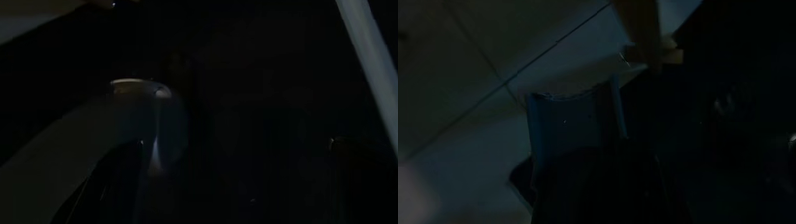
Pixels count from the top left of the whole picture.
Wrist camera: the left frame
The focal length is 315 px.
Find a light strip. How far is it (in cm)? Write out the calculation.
Position in the image: (360, 52)
Endpoints: (368, 82), (396, 71)
Size in the image = sqrt((396 - 368)^2 + (82 - 71)^2) = 30 px
Physical size ≈ 6.2 cm
Depth = focal length * physical size / size in the image = 315 * 6.2 / 30 = 65.1 cm
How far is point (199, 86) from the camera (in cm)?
66.0
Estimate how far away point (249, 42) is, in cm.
65.5
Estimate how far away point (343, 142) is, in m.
0.104
